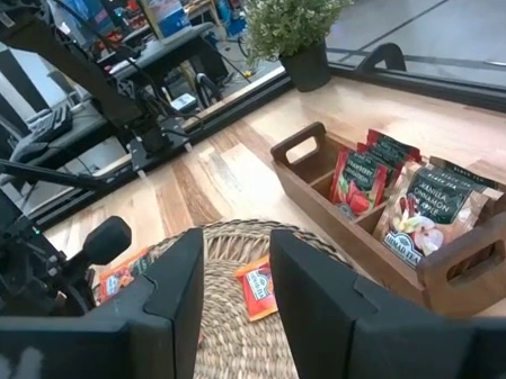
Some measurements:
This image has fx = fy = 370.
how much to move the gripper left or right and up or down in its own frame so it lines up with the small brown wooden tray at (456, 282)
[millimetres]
right by 143 millimetres / down by 81 millimetres

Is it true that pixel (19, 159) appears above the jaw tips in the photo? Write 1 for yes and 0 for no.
1

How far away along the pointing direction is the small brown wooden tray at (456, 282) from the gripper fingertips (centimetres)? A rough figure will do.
9 centimetres

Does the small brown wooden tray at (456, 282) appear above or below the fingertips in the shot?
below

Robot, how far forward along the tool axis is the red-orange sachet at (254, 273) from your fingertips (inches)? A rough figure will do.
8 inches

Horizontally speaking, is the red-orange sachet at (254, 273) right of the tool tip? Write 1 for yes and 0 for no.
1

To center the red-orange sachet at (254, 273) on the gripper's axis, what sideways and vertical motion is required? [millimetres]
right by 38 millimetres / down by 155 millimetres

